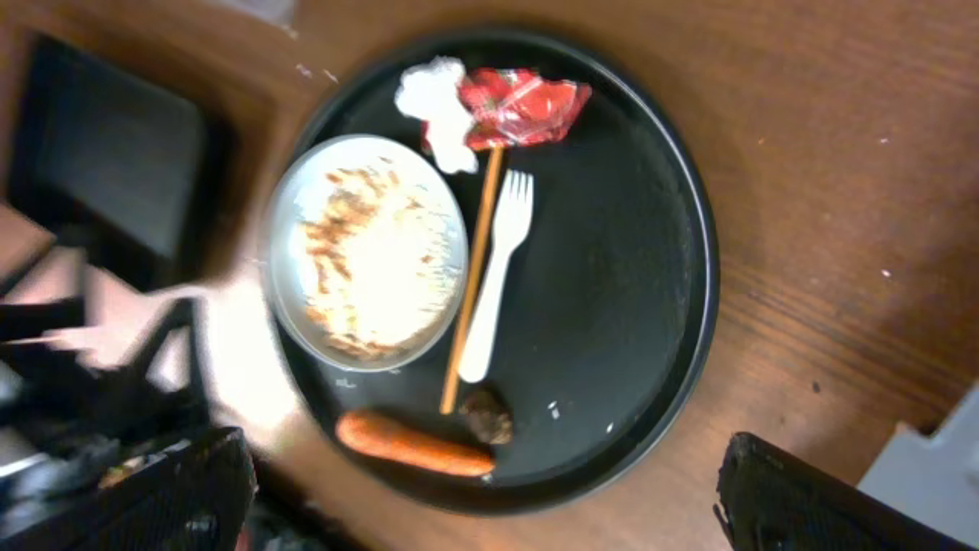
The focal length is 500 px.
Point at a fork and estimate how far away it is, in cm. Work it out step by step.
Pixel: (514, 207)
Edge pixels: (474, 381), (523, 173)
Apparent span = √((523 - 474)² + (381 - 173)²) = 214 px
Real span ≈ 16.2 cm
Distance from the camera = focal length · real span / apparent span = 500 · 16.2 / 214 = 37.9 cm
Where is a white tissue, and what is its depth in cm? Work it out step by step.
Pixel: (426, 97)
Edge pixels: (426, 64), (445, 171)
Apparent span = √((445 - 426)² + (171 - 64)²) = 109 px
Real span ≈ 7.8 cm
Distance from the camera = focal length · real span / apparent span = 500 · 7.8 / 109 = 35.8 cm
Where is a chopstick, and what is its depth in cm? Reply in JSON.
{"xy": [491, 184], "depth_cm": 37.1}
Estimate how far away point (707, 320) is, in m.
0.313
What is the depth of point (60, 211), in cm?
52.7
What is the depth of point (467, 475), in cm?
38.9
